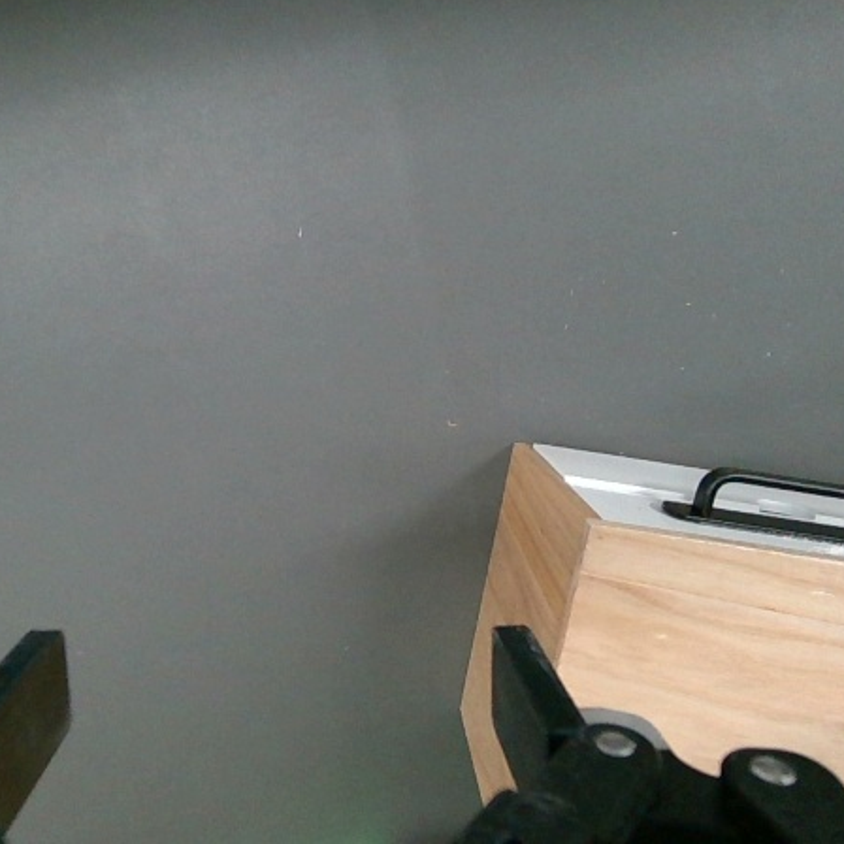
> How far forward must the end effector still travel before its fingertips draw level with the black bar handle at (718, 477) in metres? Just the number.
0.305
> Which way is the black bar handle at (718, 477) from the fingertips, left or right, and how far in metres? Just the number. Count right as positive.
+0.262
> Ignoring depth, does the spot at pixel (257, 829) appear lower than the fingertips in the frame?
yes
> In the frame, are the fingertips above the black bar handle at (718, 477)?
no
